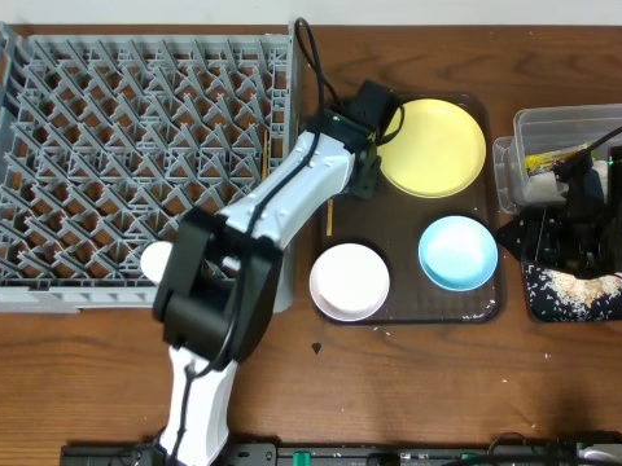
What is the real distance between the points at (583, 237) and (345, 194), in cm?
33.6
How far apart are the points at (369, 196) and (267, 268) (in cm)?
36.7
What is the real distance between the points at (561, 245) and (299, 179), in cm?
29.4
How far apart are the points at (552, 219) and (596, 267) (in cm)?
6.9
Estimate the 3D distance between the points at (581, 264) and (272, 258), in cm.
34.1
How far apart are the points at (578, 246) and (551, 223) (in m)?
0.041
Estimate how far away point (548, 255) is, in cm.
64.7
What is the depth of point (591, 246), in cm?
61.2
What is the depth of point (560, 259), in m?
0.652
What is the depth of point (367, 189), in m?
0.831
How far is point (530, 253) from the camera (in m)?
0.646
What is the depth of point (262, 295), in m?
0.501
